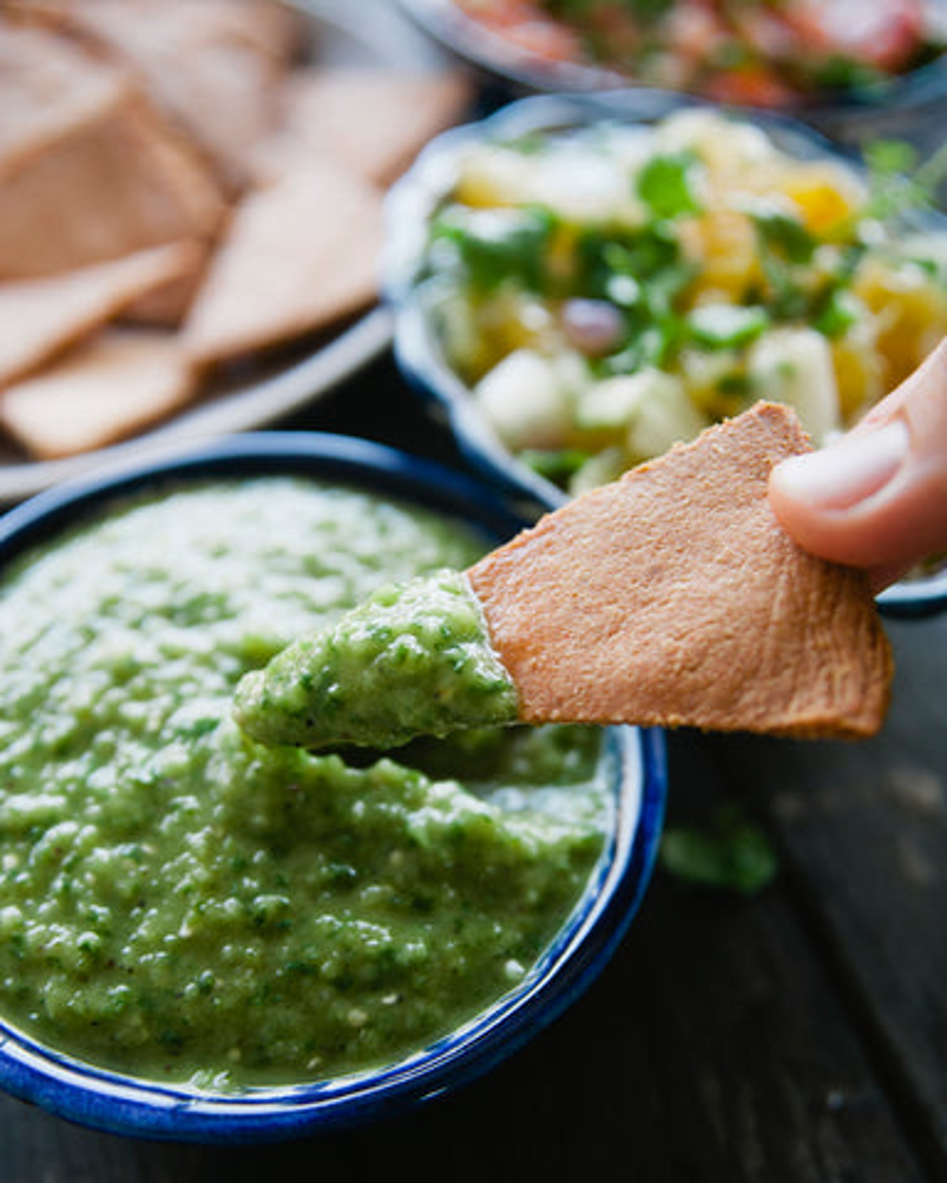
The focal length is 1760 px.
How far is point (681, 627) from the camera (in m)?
0.222
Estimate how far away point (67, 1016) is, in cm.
23.7
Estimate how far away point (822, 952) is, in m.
0.297
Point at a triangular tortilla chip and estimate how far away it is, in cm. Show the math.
Location: (686, 602)
Endpoints: (469, 573), (879, 627)
Apparent span = sqrt((879 - 469)^2 + (627 - 573)^2) = 414 px
Real span ≈ 5.3 cm
Distance = focal length * real span / apparent span = 1760 * 5.3 / 414 = 22.5 cm
